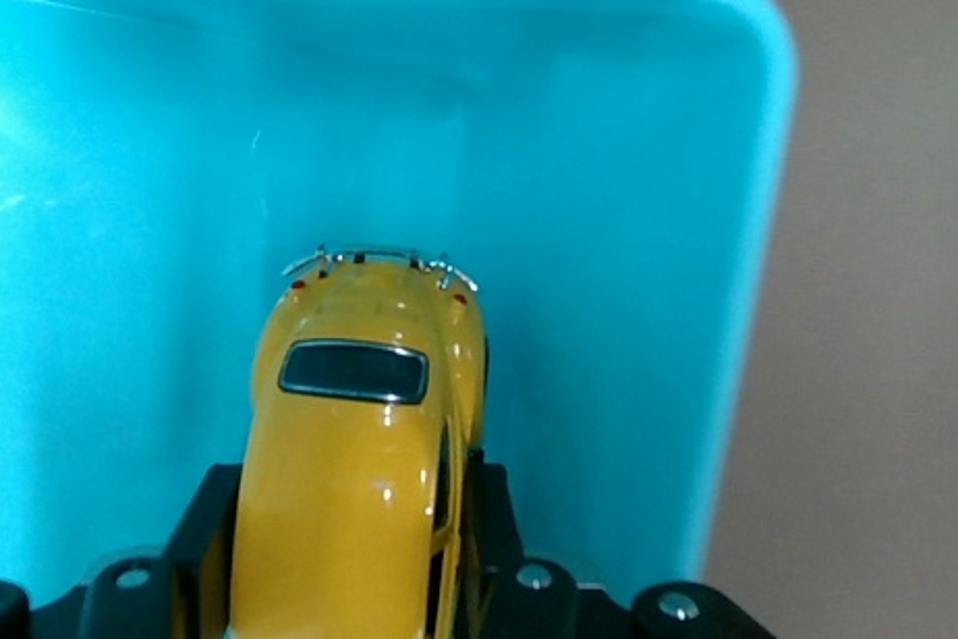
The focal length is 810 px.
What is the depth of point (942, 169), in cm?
25.8
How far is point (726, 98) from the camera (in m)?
0.128
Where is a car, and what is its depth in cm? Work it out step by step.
Position in the image: (368, 378)
Edges: (243, 465), (463, 488)
Size in pixels = sqrt((463 - 243)**2 + (488 - 465)**2) = 221 px
Actual size ~ 4.0 cm
Depth = focal length * actual size / size in pixels = 810 * 4.0 / 221 = 14.7 cm
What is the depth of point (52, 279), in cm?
17.7
